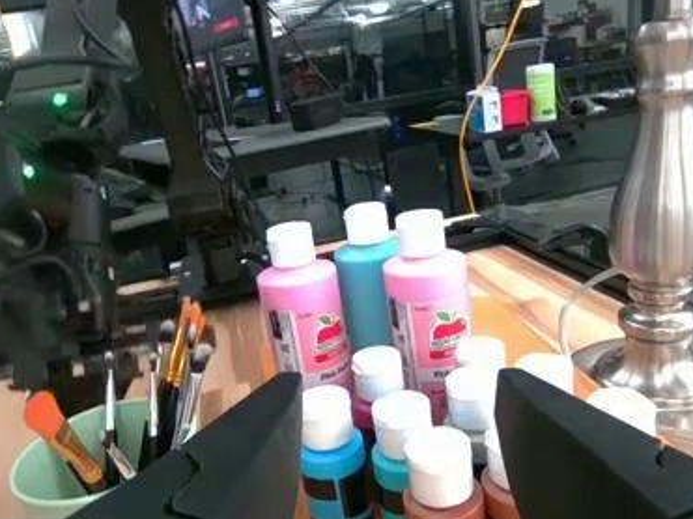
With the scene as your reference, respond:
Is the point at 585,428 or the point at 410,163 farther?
the point at 410,163

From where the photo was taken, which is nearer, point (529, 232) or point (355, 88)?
point (529, 232)

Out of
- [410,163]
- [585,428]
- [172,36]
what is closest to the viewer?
[585,428]

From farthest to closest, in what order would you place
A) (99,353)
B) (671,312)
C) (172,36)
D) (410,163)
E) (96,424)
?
(410,163), (172,36), (99,353), (671,312), (96,424)

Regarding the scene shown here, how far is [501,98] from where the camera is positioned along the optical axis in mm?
2466

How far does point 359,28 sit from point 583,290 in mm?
3292

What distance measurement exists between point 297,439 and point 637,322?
0.324m

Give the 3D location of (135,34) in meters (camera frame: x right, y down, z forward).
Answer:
(-0.210, -0.223, 0.613)

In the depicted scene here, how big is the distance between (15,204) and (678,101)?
37.1cm

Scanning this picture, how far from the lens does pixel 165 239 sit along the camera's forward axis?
1109 mm

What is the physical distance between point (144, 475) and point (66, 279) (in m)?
0.356

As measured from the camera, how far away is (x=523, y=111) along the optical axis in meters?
2.496

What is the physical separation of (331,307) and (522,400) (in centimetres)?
27.9

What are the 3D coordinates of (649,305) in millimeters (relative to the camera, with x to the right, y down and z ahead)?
(181, 27, 357)

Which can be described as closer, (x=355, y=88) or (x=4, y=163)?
(x=4, y=163)

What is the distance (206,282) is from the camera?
0.773 meters

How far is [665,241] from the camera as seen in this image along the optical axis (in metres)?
0.331

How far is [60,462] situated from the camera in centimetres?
28.8

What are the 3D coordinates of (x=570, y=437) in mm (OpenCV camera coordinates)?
(29, 23, 76)

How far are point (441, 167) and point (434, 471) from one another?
2.989 metres

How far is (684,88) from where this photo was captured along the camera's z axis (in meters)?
0.315

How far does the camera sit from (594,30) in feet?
11.873

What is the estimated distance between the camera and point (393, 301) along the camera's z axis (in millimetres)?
354
